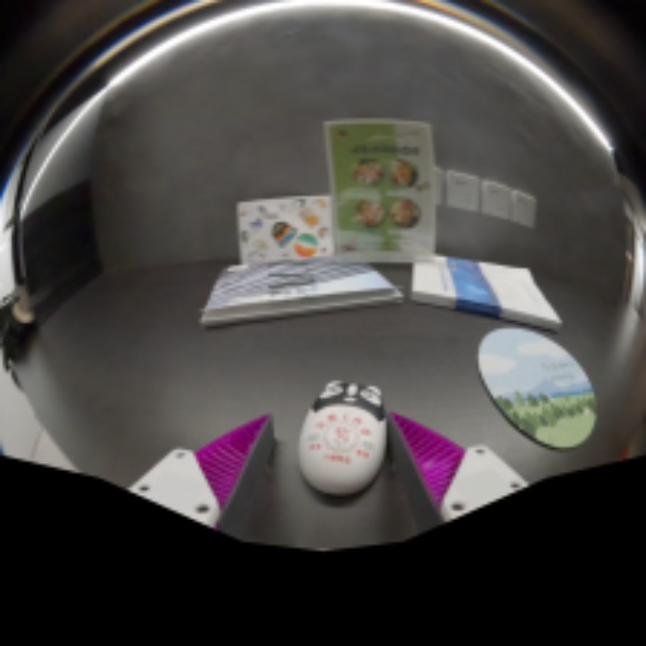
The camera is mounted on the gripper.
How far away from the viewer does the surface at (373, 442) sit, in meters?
0.133 m

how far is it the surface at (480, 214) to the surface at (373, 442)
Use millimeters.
611 mm

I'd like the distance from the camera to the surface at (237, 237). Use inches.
23.4 in

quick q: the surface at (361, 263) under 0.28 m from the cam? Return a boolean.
false

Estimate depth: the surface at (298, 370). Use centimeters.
25.9 cm

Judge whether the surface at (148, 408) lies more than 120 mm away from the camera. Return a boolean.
true

